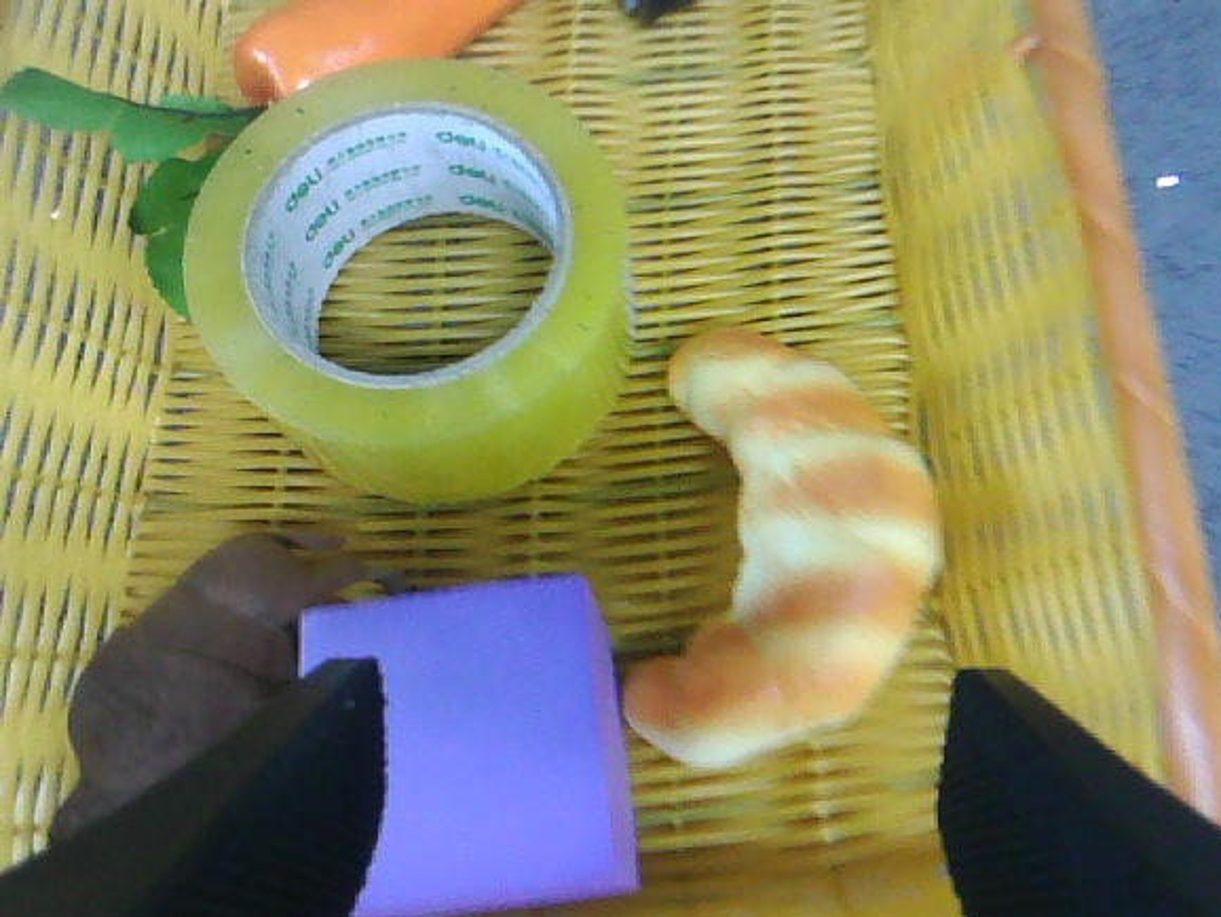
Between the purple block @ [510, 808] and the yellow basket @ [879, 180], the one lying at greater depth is the yellow basket.
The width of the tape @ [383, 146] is 108 mm.
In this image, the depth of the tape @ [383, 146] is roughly 281 mm.
